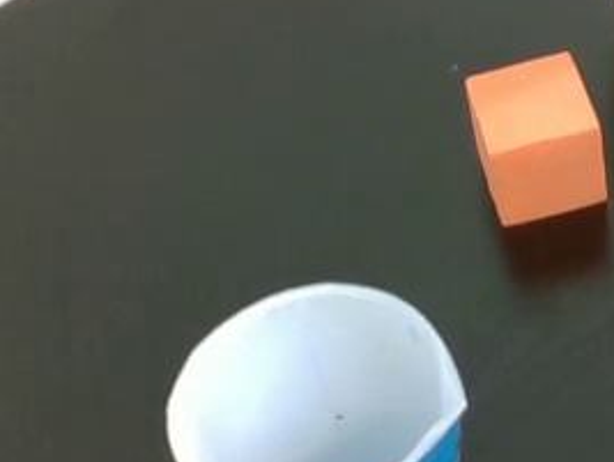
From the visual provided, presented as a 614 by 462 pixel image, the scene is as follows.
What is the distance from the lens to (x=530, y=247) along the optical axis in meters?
0.467

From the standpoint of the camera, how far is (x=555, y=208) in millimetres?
472

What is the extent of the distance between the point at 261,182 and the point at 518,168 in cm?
10.6

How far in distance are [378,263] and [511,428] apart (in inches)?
3.30

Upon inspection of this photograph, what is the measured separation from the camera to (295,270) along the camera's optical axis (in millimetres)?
483

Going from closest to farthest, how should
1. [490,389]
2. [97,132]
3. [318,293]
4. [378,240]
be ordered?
[318,293]
[490,389]
[378,240]
[97,132]

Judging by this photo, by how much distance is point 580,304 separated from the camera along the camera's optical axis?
0.446 metres

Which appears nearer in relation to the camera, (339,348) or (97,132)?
(339,348)

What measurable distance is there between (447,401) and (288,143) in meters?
0.263

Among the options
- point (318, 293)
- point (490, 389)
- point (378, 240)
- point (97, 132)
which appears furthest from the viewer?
point (97, 132)

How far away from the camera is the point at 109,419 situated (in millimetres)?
456

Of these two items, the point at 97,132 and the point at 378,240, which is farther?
the point at 97,132

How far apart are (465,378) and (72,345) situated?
5.32 inches

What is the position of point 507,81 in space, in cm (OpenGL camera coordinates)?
(6.7, 5.1, -46.7)

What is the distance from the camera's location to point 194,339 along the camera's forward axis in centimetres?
47.1

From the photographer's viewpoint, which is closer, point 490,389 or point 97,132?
point 490,389

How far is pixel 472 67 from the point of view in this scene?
0.534 m

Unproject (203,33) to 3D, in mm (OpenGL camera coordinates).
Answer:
(-42, 81, -581)

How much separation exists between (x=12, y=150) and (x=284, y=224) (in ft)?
0.401

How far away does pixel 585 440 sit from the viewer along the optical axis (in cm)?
41.1

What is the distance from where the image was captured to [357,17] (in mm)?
568

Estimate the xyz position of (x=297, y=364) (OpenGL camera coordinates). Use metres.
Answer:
(-0.002, -0.029, -0.306)
